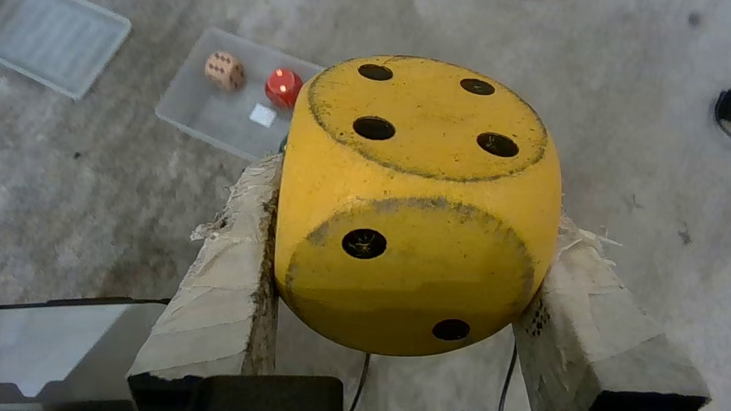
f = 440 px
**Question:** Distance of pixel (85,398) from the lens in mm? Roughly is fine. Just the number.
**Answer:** 413

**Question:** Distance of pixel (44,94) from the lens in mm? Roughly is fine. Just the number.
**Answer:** 797

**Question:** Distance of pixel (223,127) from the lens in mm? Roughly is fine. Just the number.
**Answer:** 757

